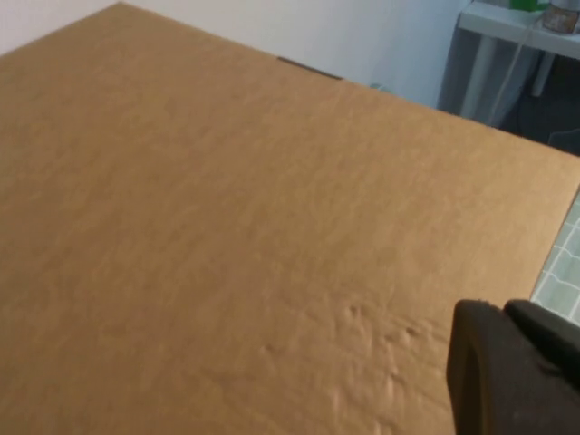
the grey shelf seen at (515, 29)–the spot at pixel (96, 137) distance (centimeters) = 104
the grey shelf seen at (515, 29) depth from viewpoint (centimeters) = 114
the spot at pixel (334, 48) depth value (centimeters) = 78
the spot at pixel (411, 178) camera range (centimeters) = 32
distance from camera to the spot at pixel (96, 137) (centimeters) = 33
